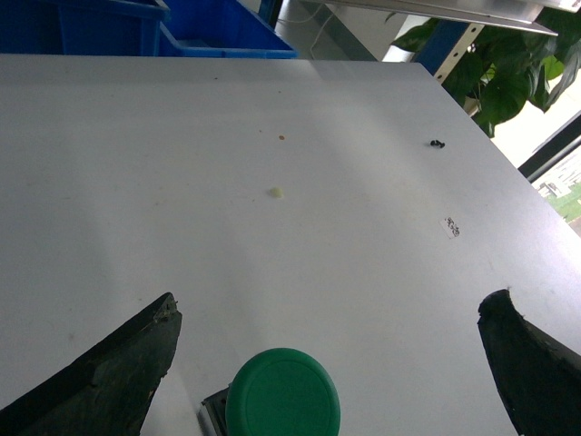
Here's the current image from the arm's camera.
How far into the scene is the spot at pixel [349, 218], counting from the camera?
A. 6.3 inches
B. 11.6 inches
B
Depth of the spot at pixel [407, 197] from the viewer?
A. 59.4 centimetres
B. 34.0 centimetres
B
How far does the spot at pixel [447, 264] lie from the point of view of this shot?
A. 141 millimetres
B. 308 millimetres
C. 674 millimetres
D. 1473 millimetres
B
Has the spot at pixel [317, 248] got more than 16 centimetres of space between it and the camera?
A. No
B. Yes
B
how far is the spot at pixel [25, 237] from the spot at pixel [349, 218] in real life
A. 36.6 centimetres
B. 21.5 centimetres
B
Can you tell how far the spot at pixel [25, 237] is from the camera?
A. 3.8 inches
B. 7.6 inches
B
